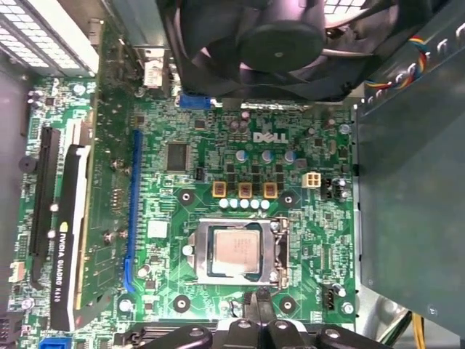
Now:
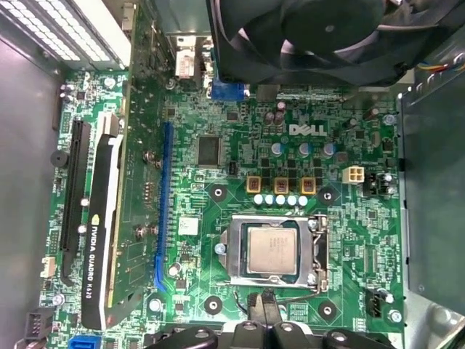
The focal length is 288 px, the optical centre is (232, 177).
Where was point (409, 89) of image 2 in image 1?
[362, 101]
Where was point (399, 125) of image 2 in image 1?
[354, 133]
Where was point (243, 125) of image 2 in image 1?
[210, 132]
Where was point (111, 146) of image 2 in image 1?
[79, 156]
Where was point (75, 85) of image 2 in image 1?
[43, 91]
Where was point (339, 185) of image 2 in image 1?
[299, 189]
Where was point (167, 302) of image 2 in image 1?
[137, 303]
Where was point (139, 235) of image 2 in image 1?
[107, 240]
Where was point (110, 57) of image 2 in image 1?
[79, 65]
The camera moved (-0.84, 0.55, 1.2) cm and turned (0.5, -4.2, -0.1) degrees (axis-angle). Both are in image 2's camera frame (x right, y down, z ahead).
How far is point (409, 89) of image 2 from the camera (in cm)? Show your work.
Same point in image 1: (362, 101)
Lens distortion: small
Corrected for the turn = (362, 101) rotated by (-0.5, 4.2, 0.1) degrees = (388, 101)
Shift in x = 388 - 409 = -21 px
Pixels from centre = 388 - 232 = 156 px
Depth = (focal length * move right - pixels from centre * move ahead) / shift = (288 * (-0.84) - 156 * 1.2) / (-21) = (-241.92 - 187.2) / (-21) = -429.12 / (-21) = 20.4 cm
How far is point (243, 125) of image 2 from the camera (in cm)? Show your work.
Same point in image 1: (210, 132)
Lens distortion: small
Corrected for the turn = (210, 132) rotated by (-0.5, 4.2, 0.1) degrees = (231, 135)
Shift in x = 231 - 243 = -12 px
Pixels from centre = 231 - 232 = -1 px
Depth = (focal length * move right - pixels from centre * move ahead) / shift = (288 * (-0.84) - (-1) * 1.2) / (-12) = (-241.92 - (-1.2)) / (-12) = -240.72 / (-12) = 20.1 cm
